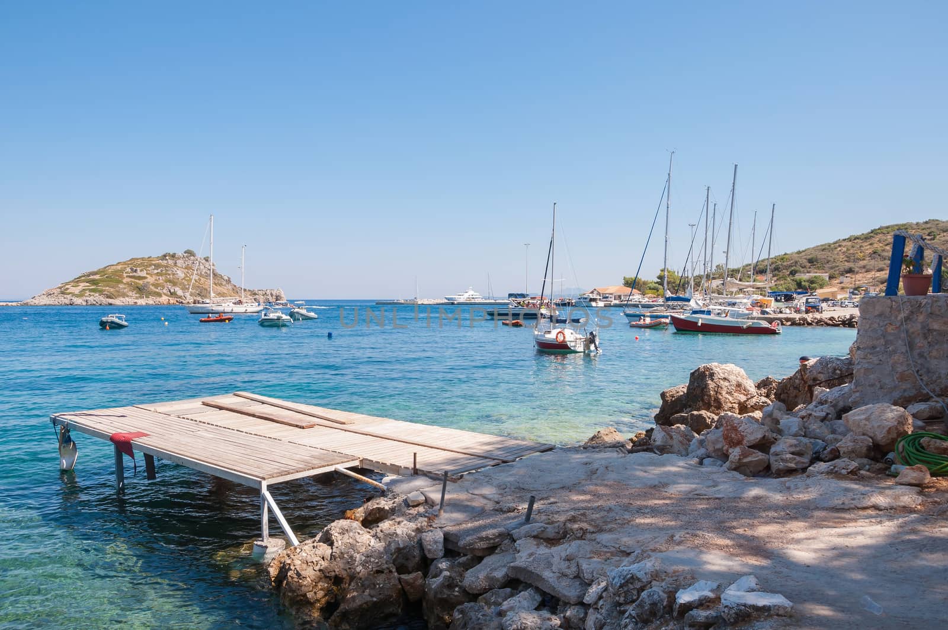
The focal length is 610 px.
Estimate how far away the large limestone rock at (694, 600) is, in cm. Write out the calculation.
Endpoints: (673, 608), (720, 585)
Actual span ≈ 36.2 cm
Apparent span = √((720 − 673)² + (608 − 585)²) = 52 px
Depth = focal length × actual span / apparent span = 610 × 36.2 / 52 = 424.7 cm
